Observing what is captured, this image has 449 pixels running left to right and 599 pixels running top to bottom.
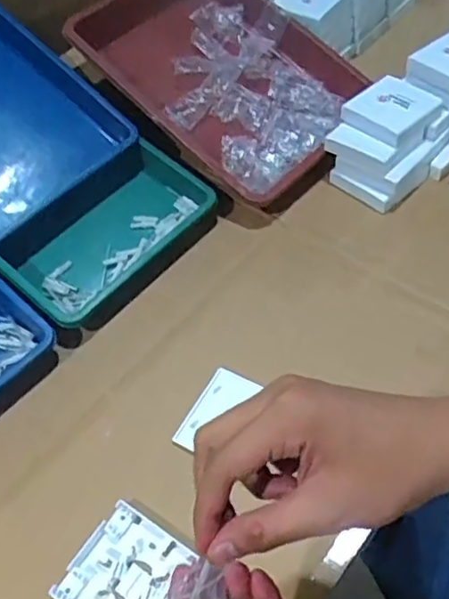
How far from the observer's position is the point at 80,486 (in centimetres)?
56.1

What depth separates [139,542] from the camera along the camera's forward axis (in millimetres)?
515

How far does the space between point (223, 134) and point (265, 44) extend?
0.514ft

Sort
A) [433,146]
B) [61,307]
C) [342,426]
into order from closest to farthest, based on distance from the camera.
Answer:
[342,426] → [61,307] → [433,146]

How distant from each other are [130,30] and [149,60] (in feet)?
0.137

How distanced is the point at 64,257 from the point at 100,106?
19.8 centimetres

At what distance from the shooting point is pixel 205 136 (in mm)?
753

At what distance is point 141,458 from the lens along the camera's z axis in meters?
0.574

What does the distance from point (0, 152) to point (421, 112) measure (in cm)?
50.5

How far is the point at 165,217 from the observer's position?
72.0cm

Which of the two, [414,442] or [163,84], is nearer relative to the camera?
[414,442]

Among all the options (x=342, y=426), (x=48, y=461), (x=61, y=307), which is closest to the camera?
(x=342, y=426)

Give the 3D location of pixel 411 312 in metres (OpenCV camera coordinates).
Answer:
(0.194, 0.014, 0.630)

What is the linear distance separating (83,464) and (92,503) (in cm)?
3.8

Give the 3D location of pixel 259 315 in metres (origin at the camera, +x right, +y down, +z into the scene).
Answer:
(0.037, 0.016, 0.639)

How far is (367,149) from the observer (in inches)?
26.89

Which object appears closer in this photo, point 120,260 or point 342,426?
point 342,426

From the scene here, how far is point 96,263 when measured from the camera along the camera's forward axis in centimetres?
68.9

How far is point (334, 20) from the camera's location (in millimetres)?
827

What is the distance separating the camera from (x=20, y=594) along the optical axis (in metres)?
0.508

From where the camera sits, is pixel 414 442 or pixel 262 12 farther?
pixel 262 12

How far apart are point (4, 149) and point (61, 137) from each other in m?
0.067

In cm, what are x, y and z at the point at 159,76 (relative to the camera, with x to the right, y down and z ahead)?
(-8.4, -28.4, 76.1)
